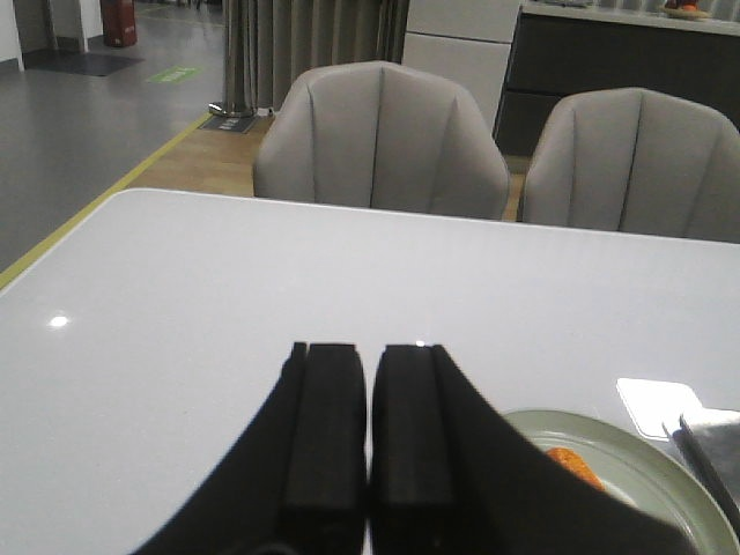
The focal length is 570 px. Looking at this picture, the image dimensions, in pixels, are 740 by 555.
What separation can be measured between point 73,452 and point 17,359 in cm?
14.0

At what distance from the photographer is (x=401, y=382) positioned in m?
0.100

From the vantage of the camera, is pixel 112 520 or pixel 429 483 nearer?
pixel 429 483

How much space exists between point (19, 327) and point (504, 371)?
0.481 metres

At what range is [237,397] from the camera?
0.504 meters

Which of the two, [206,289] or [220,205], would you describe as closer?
[206,289]

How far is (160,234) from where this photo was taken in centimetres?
75.3

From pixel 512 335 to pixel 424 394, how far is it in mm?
555

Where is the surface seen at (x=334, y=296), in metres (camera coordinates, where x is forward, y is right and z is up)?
(0.663, -0.042, -0.052)

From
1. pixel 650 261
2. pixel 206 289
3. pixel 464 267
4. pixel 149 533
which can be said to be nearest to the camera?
pixel 149 533

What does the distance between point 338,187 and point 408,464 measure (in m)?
1.079

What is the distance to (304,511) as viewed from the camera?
2.77 inches

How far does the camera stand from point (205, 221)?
799mm

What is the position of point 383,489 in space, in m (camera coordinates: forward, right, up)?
(0.079, 0.002, -0.033)

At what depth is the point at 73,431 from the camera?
455 mm

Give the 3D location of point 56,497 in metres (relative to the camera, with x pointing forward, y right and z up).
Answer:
(0.402, -0.221, -0.173)

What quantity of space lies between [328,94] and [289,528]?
1086 millimetres

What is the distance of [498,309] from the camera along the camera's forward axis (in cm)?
67.3

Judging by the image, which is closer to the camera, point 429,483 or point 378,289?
point 429,483

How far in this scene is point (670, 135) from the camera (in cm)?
114.7

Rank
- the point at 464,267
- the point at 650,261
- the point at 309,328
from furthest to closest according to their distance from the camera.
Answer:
the point at 650,261 → the point at 464,267 → the point at 309,328

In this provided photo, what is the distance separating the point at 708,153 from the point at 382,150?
0.641 m

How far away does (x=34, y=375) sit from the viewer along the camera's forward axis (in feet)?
1.658
